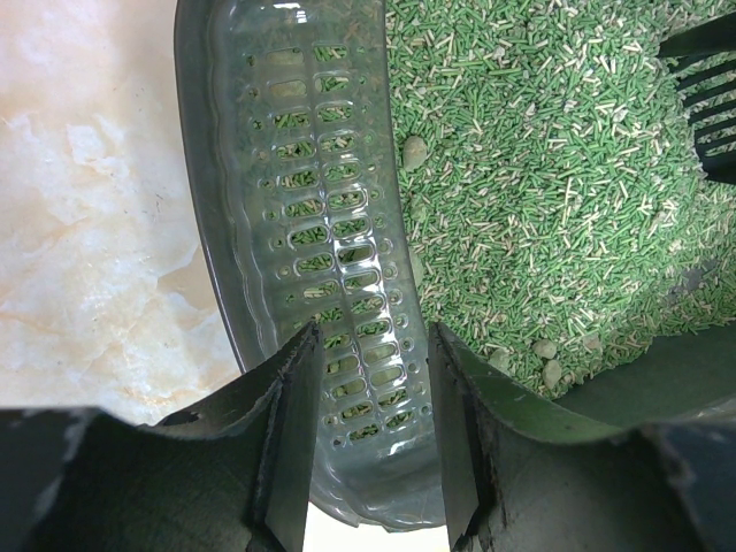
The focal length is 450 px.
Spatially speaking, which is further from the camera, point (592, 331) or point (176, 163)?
point (592, 331)

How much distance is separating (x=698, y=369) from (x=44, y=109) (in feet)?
1.17

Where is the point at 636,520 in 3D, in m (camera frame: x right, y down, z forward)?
(0.023, 0.022, 0.040)

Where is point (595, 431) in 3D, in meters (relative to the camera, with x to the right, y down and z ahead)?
(0.033, 0.023, 0.067)

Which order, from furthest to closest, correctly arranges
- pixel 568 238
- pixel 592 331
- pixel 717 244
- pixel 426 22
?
pixel 717 244, pixel 592 331, pixel 568 238, pixel 426 22

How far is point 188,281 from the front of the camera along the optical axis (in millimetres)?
220

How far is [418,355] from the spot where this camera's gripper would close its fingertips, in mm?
36

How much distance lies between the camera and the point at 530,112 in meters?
0.21

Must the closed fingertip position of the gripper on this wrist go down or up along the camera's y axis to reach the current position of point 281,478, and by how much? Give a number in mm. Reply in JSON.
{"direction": "down", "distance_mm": 20}

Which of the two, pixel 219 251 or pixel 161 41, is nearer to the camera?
pixel 219 251

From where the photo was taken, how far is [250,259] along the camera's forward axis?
0.507 ft

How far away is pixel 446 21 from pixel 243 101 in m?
0.11

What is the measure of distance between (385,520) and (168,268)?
0.493ft

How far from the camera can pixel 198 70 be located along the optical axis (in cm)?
14.3

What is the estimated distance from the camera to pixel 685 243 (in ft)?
0.88

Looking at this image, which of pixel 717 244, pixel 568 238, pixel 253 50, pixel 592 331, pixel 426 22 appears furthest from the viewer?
pixel 717 244

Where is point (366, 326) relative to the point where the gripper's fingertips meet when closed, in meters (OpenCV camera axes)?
(-0.004, -0.001, 0.020)

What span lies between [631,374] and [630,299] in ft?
0.15

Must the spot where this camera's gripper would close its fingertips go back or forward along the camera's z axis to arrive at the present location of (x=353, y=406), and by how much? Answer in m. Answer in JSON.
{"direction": "forward", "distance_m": 0.022}

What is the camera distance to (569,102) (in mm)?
204

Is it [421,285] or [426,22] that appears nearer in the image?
[426,22]

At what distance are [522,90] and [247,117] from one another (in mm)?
129

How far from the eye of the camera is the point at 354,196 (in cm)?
16.2

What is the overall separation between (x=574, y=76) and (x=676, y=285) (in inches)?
6.68

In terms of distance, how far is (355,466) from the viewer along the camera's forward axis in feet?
0.57

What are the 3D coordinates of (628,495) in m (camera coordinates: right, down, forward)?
(0.023, 0.020, 0.041)

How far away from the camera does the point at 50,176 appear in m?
0.20
